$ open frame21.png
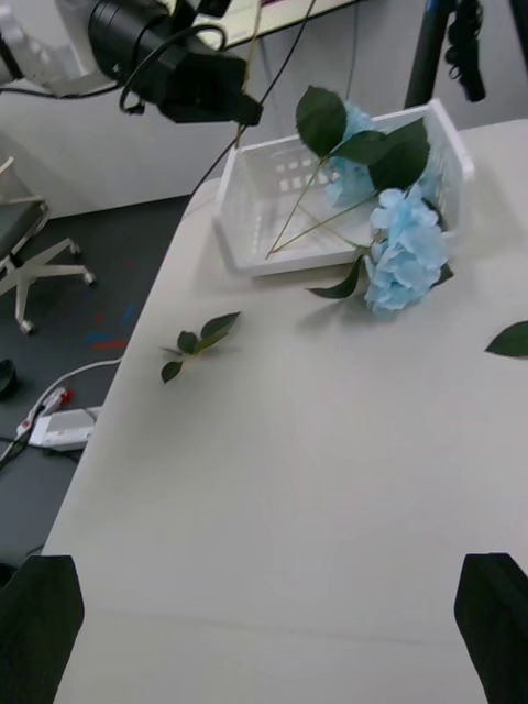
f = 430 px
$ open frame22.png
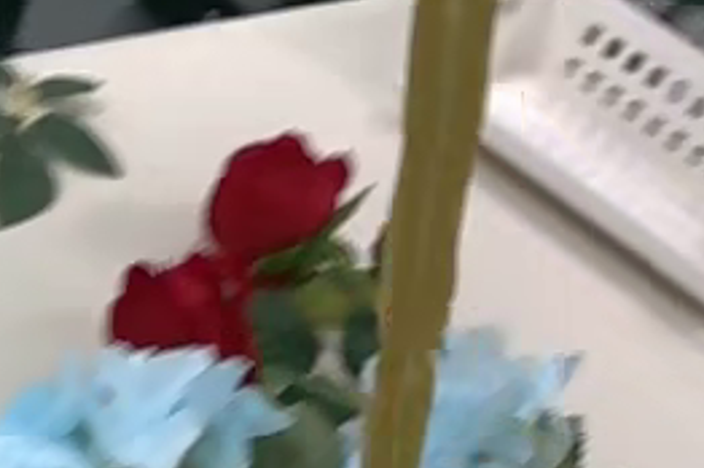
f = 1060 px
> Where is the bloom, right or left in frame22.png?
Left
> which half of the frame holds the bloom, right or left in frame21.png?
Right
